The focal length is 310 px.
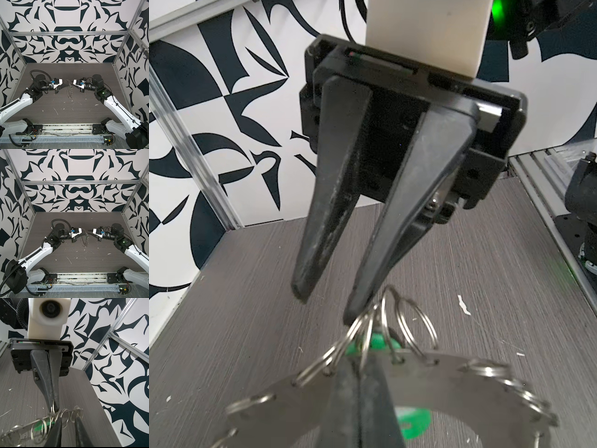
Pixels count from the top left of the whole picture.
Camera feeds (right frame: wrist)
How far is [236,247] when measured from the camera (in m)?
0.734

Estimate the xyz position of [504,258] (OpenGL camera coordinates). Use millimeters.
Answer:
(204, -48, -499)

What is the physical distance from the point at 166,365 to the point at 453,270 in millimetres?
502

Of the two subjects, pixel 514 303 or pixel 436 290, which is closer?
pixel 514 303

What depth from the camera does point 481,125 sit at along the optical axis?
0.446 ft

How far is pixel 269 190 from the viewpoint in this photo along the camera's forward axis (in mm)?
791

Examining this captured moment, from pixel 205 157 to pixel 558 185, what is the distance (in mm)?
784

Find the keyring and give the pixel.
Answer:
(467, 385)

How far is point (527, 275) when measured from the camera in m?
0.464

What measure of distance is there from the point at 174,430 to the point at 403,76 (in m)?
0.526

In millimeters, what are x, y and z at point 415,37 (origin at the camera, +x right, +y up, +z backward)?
(18, 75, -128)

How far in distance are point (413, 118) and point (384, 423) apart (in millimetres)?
102

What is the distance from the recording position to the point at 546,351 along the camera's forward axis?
383 mm

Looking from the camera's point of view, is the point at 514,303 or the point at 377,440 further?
the point at 514,303

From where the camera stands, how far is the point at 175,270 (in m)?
0.669

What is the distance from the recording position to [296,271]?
0.103 m

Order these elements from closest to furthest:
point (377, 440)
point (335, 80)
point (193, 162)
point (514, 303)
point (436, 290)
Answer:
point (377, 440) → point (335, 80) → point (514, 303) → point (436, 290) → point (193, 162)

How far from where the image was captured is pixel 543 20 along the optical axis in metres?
0.192
